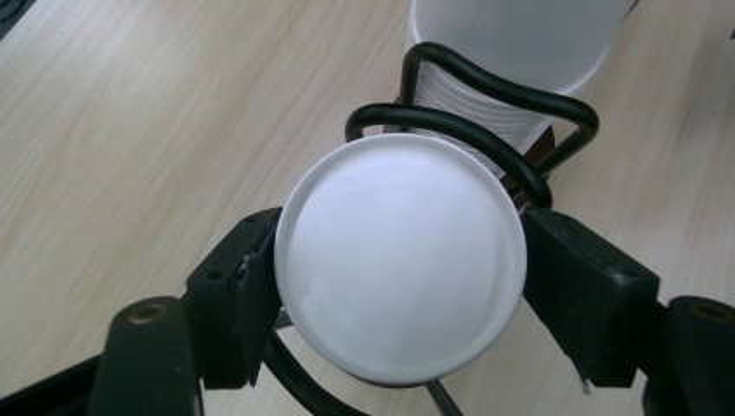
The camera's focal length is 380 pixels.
**Question:** open gripper how much for the white paper cup near 401,241? (in m)
**Answer:** 0.052 m

**Question:** Find the distance between the white paper cup near 401,241 and the camera. (in m)
**Answer:** 0.080 m

